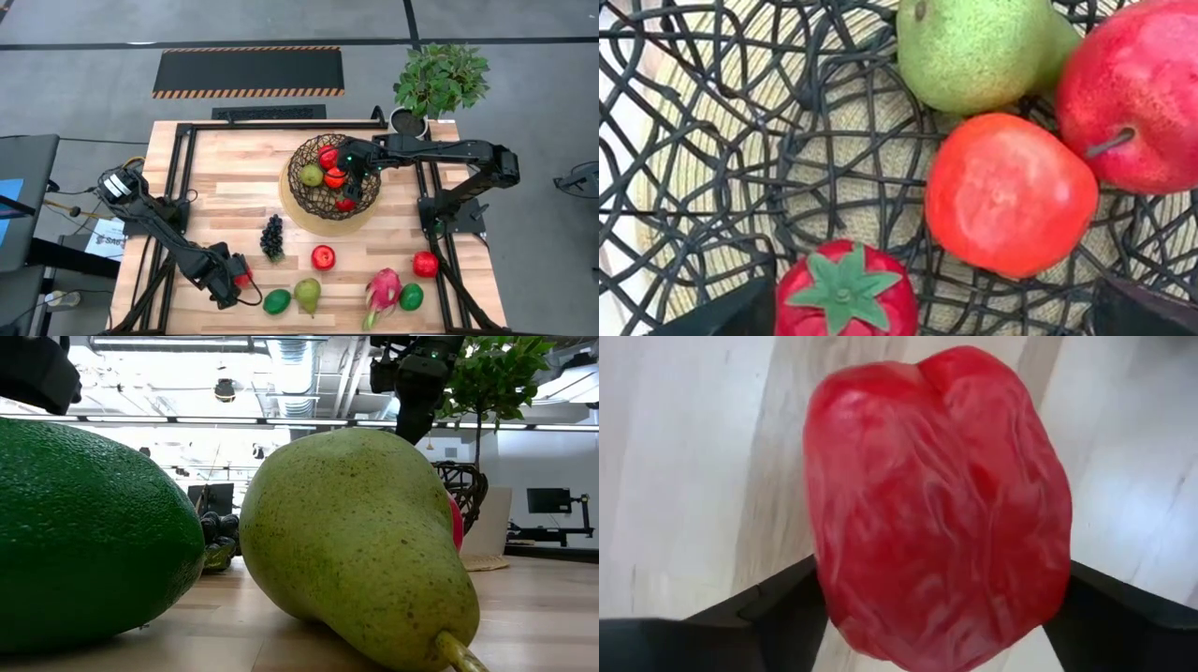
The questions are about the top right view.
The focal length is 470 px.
Estimate how far the basket @ (713,143) sits to the left or right of the gripper tips.
A. left 9.7 cm B. right 9.7 cm
Answer: A
In the gripper's own coordinates, how far up or down is the basket @ (713,143) from its approach axis in cm?
Answer: Up 0.9 cm.
